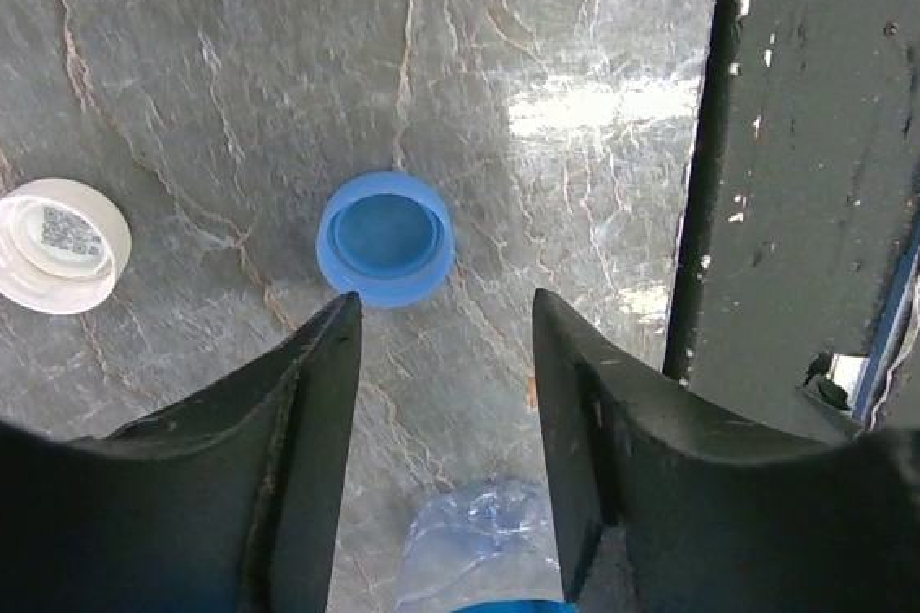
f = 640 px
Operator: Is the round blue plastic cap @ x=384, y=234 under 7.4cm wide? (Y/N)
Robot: Y.
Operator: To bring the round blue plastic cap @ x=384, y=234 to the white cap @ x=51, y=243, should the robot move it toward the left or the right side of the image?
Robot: Left.
